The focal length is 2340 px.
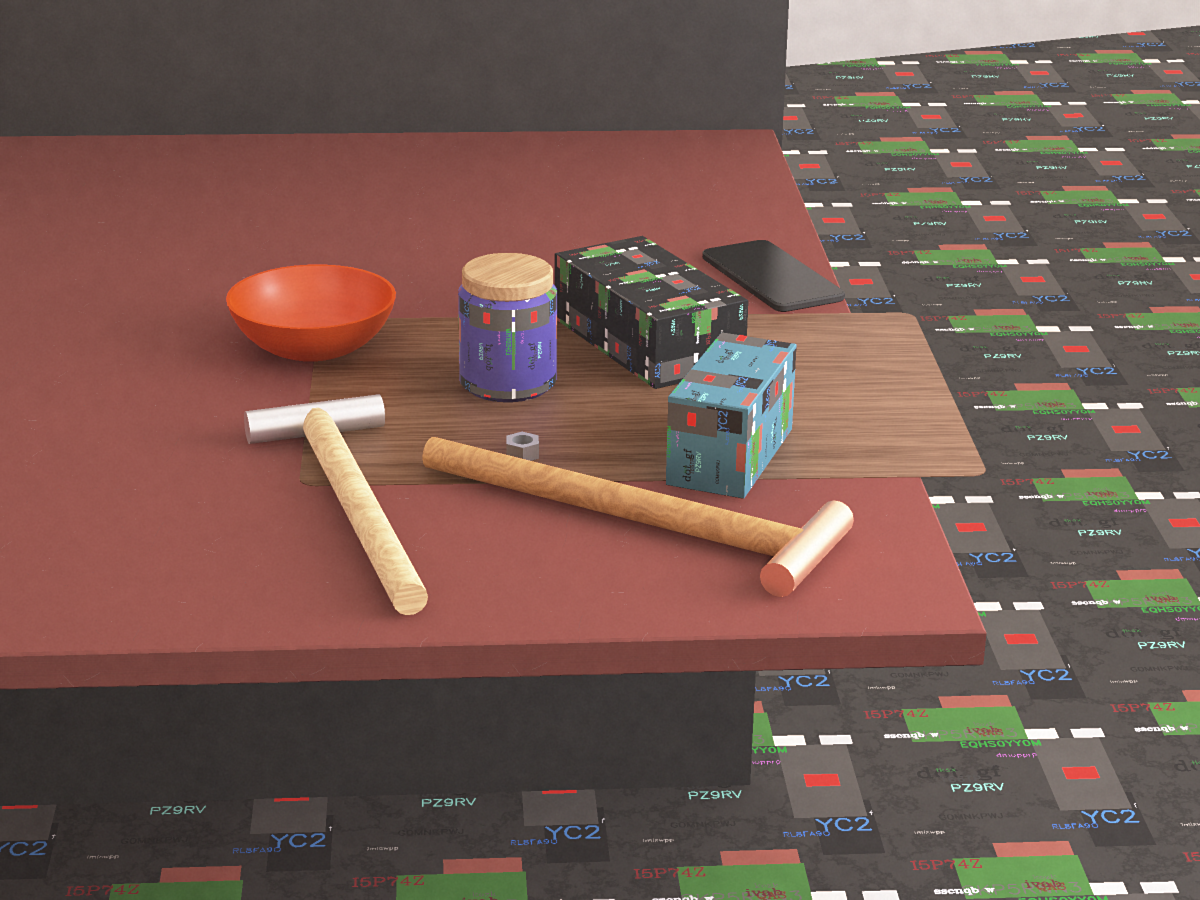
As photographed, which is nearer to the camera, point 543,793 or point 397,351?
point 397,351

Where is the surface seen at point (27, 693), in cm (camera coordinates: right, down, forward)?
(-70.2, 29.8, 286.5)

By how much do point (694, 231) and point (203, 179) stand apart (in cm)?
52.5

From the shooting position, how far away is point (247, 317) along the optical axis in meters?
2.048

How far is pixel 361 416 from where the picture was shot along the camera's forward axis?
1886mm

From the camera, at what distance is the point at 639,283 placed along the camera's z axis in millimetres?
2022

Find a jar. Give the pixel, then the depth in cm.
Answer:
[507,327], 191.5 cm

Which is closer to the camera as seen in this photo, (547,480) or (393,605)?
(393,605)

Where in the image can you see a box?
(730, 415)

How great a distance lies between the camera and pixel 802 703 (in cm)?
317.4

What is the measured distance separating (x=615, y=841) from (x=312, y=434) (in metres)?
1.175

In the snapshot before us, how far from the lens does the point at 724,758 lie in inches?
117.21

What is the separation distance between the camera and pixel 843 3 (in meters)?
5.811

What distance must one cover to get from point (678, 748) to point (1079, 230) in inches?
87.29

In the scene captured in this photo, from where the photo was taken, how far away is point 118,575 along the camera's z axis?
1.681 meters

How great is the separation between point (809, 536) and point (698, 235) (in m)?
0.679

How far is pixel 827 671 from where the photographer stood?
3250 millimetres

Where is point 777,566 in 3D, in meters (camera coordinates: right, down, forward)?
(0.126, 0.082, 1.654)

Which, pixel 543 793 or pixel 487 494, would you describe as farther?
pixel 543 793
